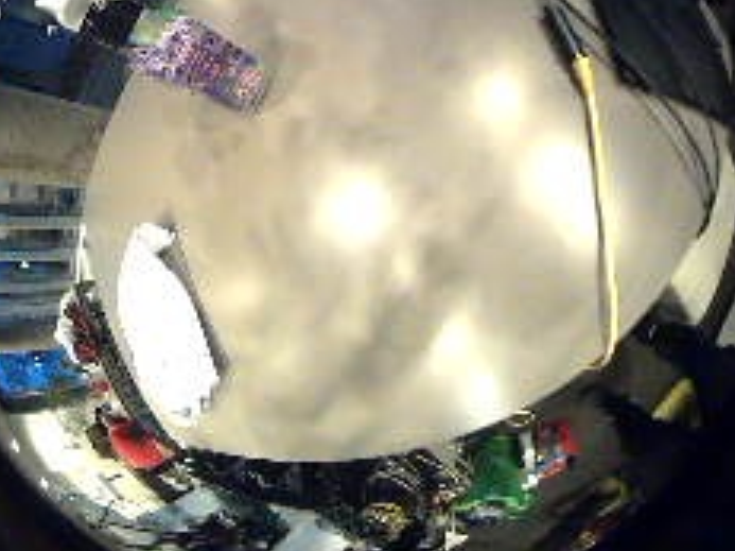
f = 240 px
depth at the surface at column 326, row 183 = 21.5 centimeters
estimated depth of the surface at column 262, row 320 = 28.2 centimeters
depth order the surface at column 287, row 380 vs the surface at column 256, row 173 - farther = the surface at column 287, row 380
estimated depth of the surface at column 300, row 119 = 20.3 centimeters
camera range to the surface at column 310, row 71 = 18.5 centimeters
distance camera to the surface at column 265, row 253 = 25.6 centimeters
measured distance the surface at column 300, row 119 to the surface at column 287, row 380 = 30.8 centimeters
